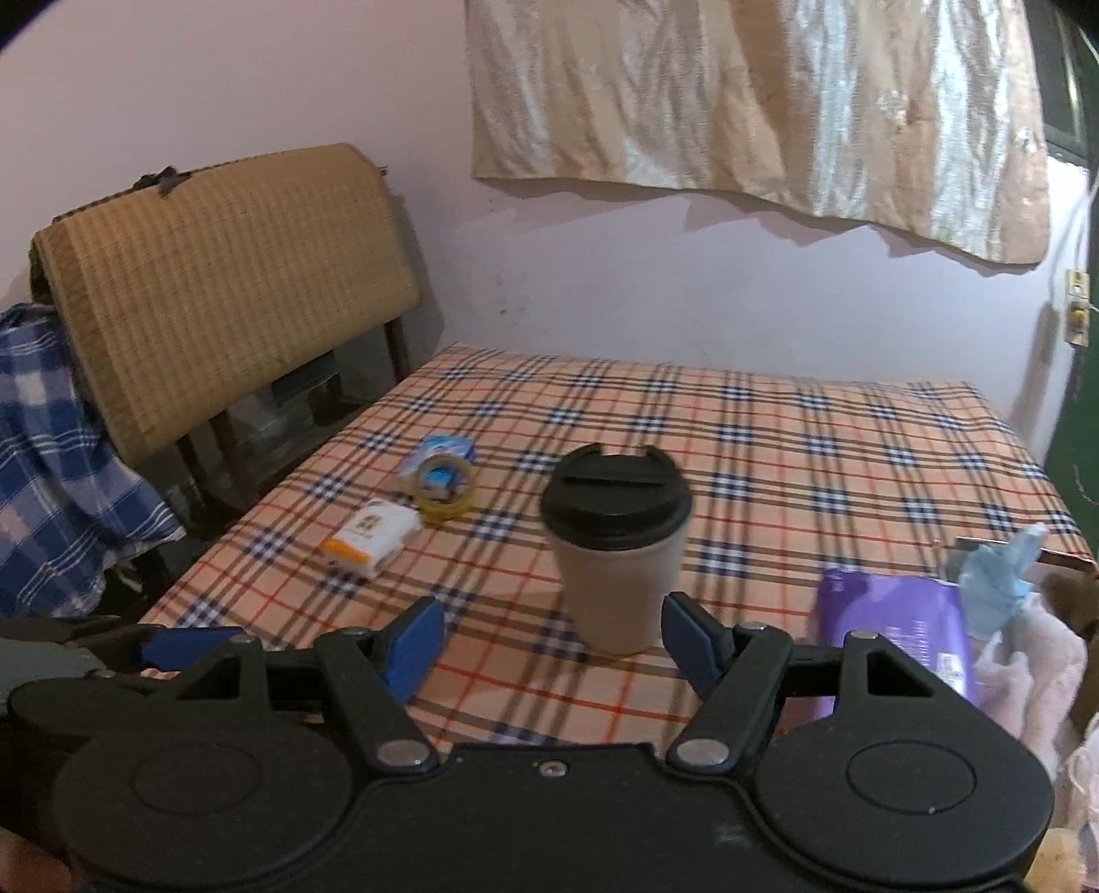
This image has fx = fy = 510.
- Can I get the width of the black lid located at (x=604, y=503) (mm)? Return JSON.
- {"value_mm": 78}
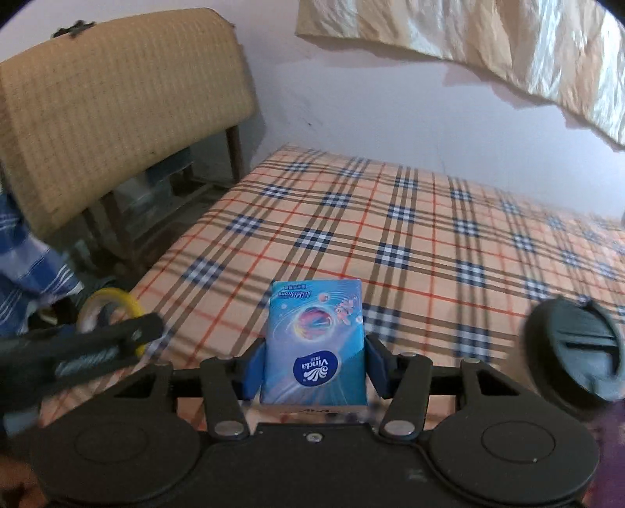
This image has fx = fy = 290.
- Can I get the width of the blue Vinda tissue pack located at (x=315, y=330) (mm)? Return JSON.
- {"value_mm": 44}
